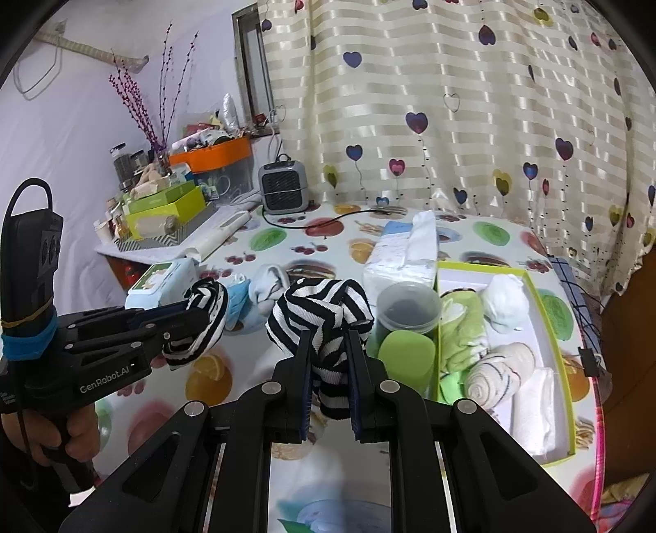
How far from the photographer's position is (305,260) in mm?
445

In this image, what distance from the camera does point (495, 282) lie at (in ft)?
0.83

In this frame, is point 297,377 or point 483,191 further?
point 483,191

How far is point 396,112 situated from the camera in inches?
22.24

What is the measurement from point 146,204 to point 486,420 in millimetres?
856

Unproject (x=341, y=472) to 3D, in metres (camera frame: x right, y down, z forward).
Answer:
(0.013, 0.171, 0.170)

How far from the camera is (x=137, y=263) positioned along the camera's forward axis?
0.85m

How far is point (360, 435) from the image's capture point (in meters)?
0.06

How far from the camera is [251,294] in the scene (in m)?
0.34

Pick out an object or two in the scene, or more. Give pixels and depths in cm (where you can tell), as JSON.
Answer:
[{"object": "striped sock", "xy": [324, 316], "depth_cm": 11.3}, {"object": "green tray", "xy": [554, 340]}]

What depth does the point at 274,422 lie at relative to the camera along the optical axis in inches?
2.58

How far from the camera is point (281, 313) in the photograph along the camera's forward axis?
0.421ft

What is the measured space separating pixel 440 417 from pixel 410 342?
148 mm

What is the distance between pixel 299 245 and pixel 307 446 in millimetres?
370

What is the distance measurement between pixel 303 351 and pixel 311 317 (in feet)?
0.07

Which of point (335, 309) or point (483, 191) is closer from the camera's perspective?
point (335, 309)

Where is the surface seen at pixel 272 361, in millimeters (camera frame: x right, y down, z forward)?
(-62, 101, 279)
